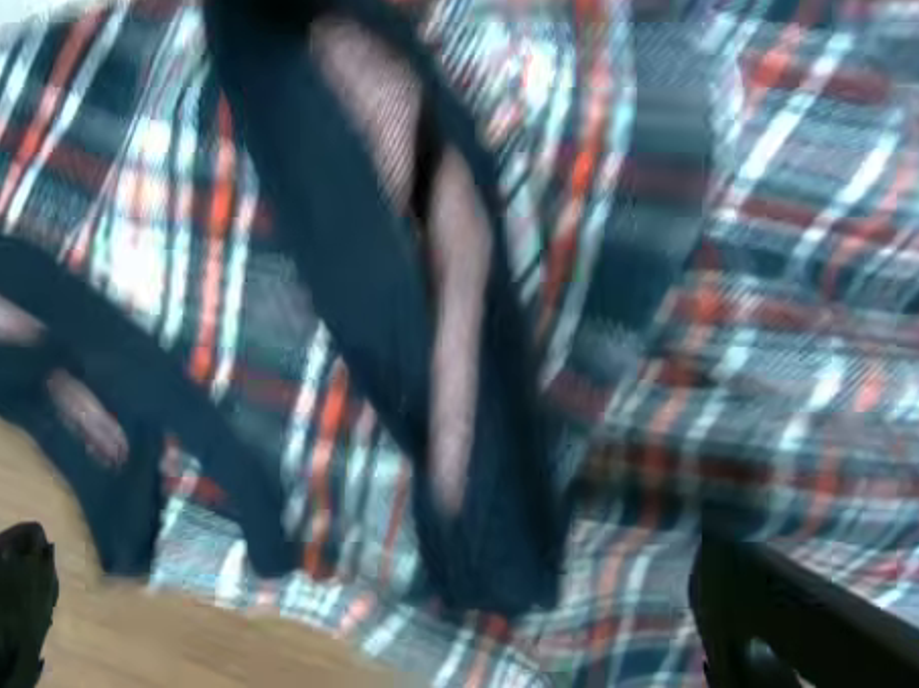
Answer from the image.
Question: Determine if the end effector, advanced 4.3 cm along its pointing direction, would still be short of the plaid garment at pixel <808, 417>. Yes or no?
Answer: yes

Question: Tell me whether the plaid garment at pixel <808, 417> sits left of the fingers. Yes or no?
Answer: no

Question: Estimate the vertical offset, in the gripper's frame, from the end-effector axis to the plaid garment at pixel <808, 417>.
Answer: 4.0 cm down

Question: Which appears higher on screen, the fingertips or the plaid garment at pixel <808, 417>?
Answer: the plaid garment at pixel <808, 417>

